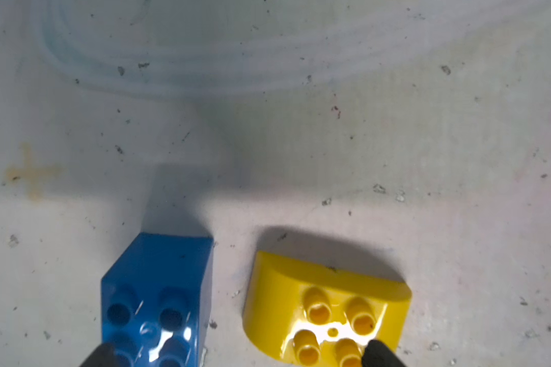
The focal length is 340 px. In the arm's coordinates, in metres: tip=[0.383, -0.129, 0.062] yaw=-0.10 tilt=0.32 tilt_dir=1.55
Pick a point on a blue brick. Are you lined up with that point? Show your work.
Blue brick: at (157, 280)
Spot straight below the gripper: (243, 259)
Offset right in the picture ≈ -0.028 m
Offset up in the picture ≈ 0.008 m (measured parallel to the ground, though from here the point appears below the landing spot)
Picture right, in the arm's axes = (cos(yaw), sin(yaw)) = (cos(-0.10), sin(-0.10)) = (0.995, -0.100)
Picture up, in the arm's axes = (-sin(yaw), cos(yaw)) = (0.100, 0.995)
Move = offset right * picture right + offset up * picture up = -0.028 * (0.995, -0.100) + 0.008 * (0.100, 0.995) = (-0.027, 0.011) m
Goal = tip + move = (0.383, -0.129) + (-0.027, 0.011) = (0.356, -0.118) m
Length of the move = sqrt((-0.027)^2 + 0.011^2) = 0.029 m
Lined up (within 0.02 m)? 0.029 >= 0.02, so no
